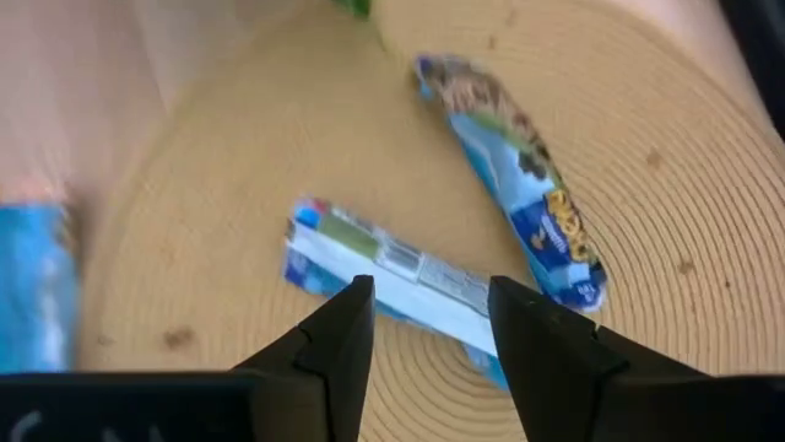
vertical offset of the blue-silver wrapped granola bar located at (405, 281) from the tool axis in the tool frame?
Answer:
down by 2.5 centimeters
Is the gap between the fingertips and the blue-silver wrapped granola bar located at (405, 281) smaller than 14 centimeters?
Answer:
yes
